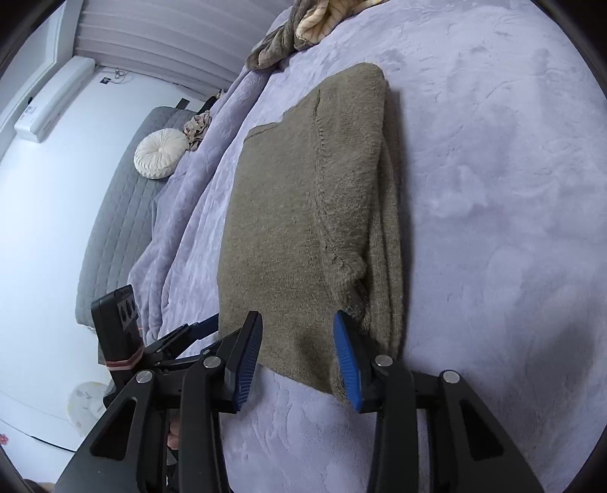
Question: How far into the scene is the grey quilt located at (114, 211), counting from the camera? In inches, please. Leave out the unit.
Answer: 41.1

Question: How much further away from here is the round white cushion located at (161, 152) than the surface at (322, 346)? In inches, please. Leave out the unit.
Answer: 38.3

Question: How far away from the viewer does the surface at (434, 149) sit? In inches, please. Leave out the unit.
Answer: 4.4

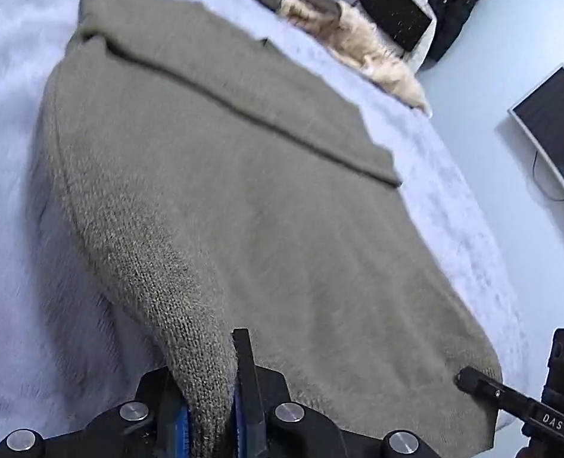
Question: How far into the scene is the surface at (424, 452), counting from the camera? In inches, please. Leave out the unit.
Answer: 2.7

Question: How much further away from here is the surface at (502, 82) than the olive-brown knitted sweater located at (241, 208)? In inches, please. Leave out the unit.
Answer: 53.3

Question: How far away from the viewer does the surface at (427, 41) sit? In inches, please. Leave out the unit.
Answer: 70.7

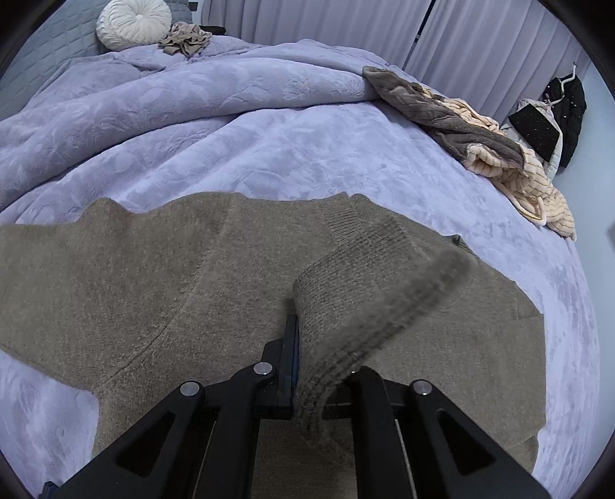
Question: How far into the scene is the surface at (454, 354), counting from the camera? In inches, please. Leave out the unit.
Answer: 6.1

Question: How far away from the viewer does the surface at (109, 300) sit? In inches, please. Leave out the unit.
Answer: 4.5

